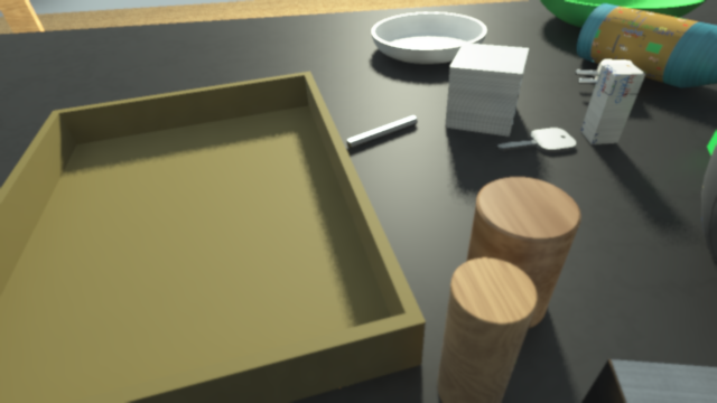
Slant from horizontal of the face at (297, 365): 90°
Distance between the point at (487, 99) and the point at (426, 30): 24.5 cm
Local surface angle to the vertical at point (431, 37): 89°
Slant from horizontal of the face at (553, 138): 0°
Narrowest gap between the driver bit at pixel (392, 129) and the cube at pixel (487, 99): 2.2 cm
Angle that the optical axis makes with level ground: 40°
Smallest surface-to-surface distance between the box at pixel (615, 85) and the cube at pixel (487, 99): 5.1 cm
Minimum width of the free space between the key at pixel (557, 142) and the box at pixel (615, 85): 1.2 cm
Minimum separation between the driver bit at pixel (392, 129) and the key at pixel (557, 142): 6.9 cm
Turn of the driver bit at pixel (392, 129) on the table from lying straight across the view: 31°
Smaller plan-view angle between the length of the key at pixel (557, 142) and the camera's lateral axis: 9°
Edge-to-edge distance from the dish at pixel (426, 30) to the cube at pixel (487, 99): 7.1 cm
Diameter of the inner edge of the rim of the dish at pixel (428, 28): 12.1 cm
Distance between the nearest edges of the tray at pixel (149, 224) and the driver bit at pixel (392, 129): 1.1 cm
